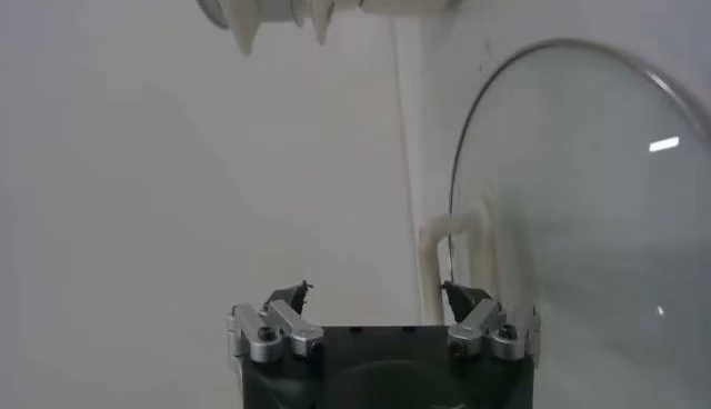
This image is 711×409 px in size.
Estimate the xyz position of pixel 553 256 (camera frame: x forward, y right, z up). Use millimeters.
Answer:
(221, 120, -31)

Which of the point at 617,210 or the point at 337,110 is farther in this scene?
the point at 337,110

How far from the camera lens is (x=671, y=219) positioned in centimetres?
14.2

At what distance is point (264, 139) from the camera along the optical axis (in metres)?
0.57

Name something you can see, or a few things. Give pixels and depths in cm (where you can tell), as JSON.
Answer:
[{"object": "handle", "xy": [447, 245]}, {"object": "cover", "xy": [579, 223], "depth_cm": 19.7}]

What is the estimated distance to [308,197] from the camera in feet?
1.86

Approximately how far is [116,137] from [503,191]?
1.784 ft

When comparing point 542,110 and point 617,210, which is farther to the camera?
point 542,110

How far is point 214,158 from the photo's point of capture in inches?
21.80

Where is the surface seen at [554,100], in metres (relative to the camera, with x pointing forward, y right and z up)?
(0.211, 0.115, 0.061)

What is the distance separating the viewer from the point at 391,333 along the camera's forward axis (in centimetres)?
16.7

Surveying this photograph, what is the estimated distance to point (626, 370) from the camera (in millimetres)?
170

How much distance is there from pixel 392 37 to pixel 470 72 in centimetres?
31.8

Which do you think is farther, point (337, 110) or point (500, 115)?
point (337, 110)

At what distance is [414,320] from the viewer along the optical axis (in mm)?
566

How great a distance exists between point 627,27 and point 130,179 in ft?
1.93

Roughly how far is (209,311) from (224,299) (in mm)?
27

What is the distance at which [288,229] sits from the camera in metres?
0.56
